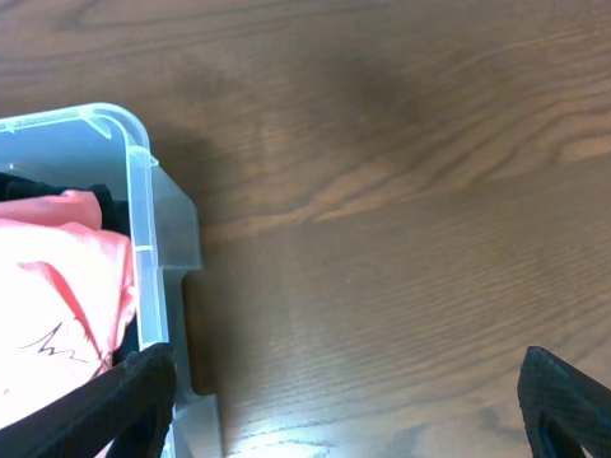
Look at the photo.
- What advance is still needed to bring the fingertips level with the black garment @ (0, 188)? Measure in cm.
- About 17.1 centimeters.
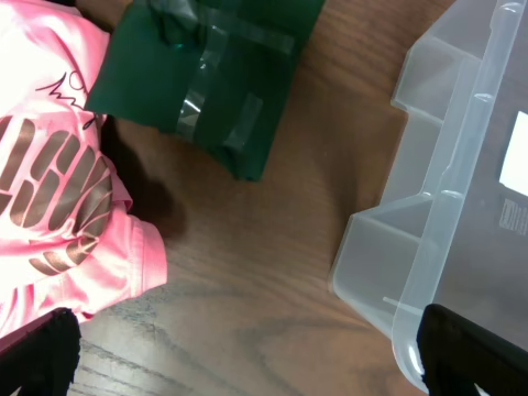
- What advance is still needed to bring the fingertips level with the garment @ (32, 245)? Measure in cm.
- About 10.8 centimeters.
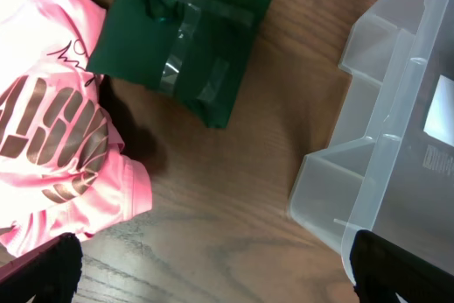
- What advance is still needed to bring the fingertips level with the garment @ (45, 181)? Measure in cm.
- About 10.7 centimeters.
